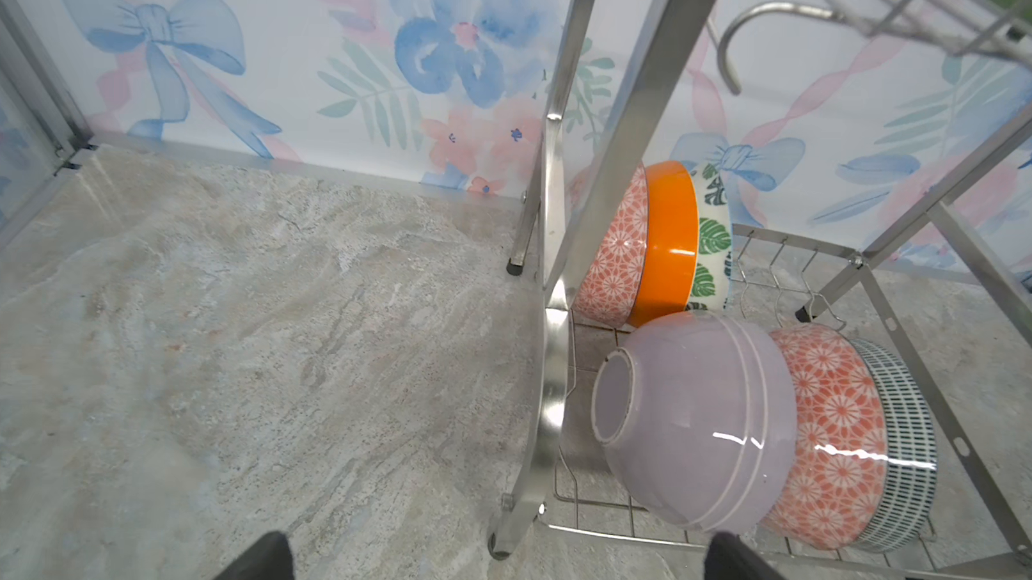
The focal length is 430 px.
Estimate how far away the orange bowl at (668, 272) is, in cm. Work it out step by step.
True size ≈ 2.9 cm
Opposite edges: (647, 243), (696, 248)
Size in the image = sqrt((696 - 647)^2 + (248 - 243)^2) = 49 px
Depth = focal length * true size / size in the image = 430 * 2.9 / 49 = 25.4 cm
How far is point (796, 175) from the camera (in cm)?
48.7
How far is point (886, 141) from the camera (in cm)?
45.5
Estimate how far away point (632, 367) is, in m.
0.22
